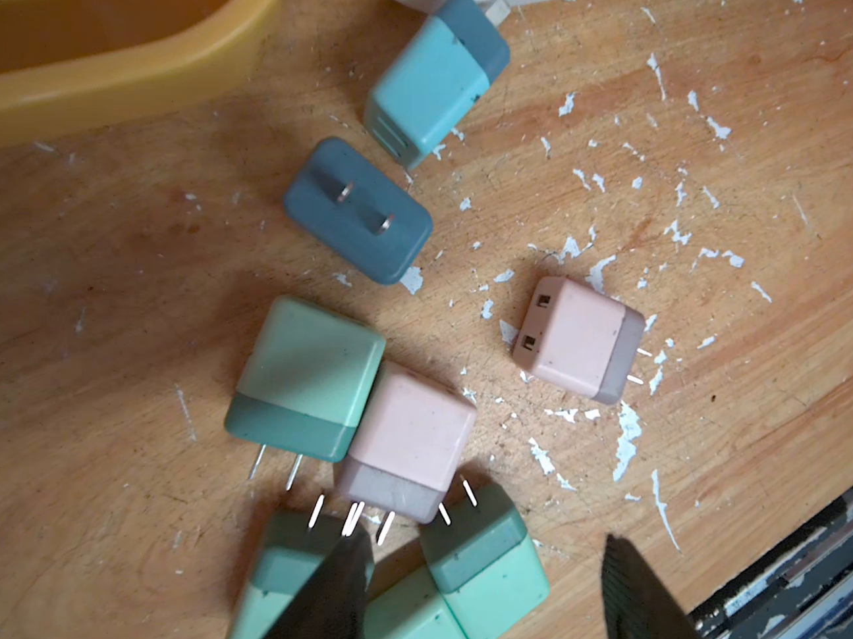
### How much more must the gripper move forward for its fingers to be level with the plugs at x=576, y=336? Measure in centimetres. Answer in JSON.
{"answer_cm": 9.6}

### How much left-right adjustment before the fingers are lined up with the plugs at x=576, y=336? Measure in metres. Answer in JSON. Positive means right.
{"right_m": 0.040}

